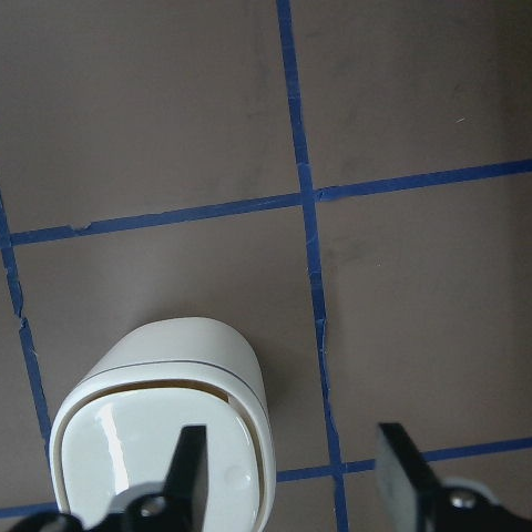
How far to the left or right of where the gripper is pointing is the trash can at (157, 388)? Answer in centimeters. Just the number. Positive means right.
-6.5

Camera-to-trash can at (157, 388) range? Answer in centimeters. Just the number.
28.1

